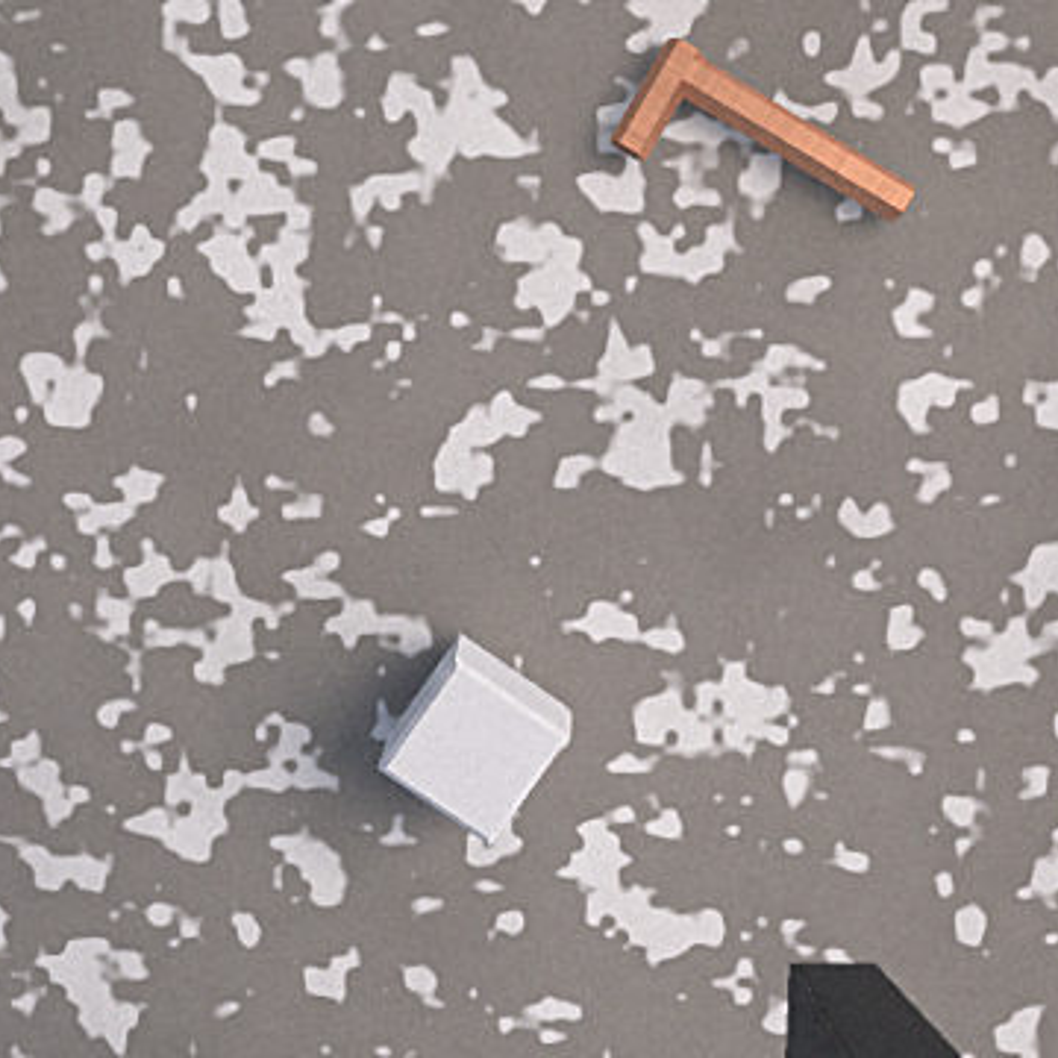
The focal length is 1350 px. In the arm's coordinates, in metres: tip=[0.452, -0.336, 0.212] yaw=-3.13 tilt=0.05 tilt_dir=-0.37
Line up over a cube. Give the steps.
Cube: pixel (474, 739)
Going straight down, the gripper lands at: (422, 707)
Gap right in the image ≈ 0.009 m
Gap up in the image ≈ -0.005 m
Image right, in the arm's axes = (cos(yaw), sin(yaw)) = (cos(-3.13), sin(-3.13)) = (-1.000, -0.012)
Image up, in the arm's axes = (-sin(yaw), cos(yaw)) = (0.012, -1.000)
Move = gap right × image right + gap up × image up = 0.009 × (-1.000, -0.012) + (-0.005) × (0.012, -1.000) = (-0.009, 0.005) m
Target = tip + move = (0.452, -0.336) + (-0.009, 0.005) = (0.443, -0.331) m
Length of the move = √((-0.009)² + 0.005²) = 0.010 m
Lined up already (within 0.02 m)? 0.010 < 0.02, so yes
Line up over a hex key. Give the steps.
Hex key: pixel (756, 121)
Going straight down, the gripper lands at: (422, 707)
Gap right in the image ≈ 0.056 m
Gap up in the image ≈ 0.101 m
Image right, in the arm's axes = (cos(yaw), sin(yaw)) = (cos(-3.13), sin(-3.13)) = (-1.000, -0.012)
Image up, in the arm's axes = (-sin(yaw), cos(yaw)) = (0.012, -1.000)
Move = gap right × image right + gap up × image up = 0.056 × (-1.000, -0.012) + 0.101 × (0.012, -1.000) = (-0.055, -0.102) m
Target = tip + move = (0.452, -0.336) + (-0.055, -0.102) = (0.397, -0.438) m
Length of the move = √((-0.055)² + (-0.102)²) = 0.116 m
Lined up already (within 0.02 m)? 0.116 ≥ 0.02, so no
